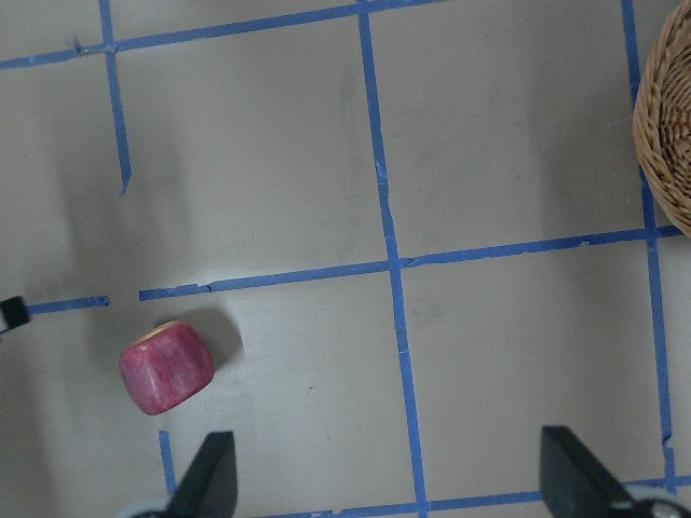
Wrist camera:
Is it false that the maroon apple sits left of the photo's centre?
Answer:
no
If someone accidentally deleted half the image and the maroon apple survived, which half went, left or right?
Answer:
right
